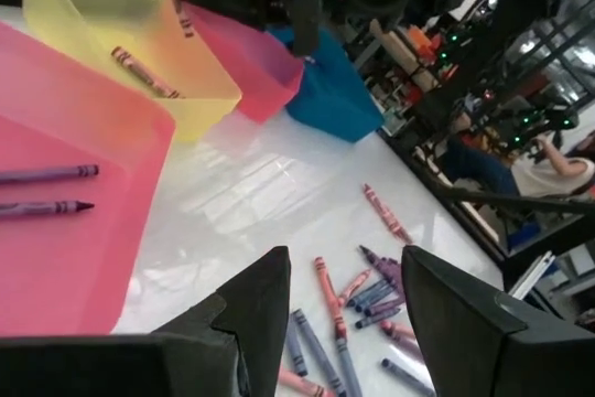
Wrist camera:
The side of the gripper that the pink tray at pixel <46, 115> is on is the left.
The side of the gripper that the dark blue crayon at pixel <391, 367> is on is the right.
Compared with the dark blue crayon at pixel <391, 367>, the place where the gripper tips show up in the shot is higher.
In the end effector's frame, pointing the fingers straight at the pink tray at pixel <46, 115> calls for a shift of 21.1 centimetres left and 2.6 centimetres up.
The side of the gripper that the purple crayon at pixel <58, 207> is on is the left.
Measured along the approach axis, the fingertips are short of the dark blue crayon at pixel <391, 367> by 19.0 centimetres.
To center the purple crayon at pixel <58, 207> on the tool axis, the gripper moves 18.2 centimetres left and 3.0 centimetres down.
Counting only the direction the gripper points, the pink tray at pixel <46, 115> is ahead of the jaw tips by 17.5 centimetres.
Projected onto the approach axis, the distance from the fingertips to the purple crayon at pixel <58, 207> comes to 12.6 centimetres.
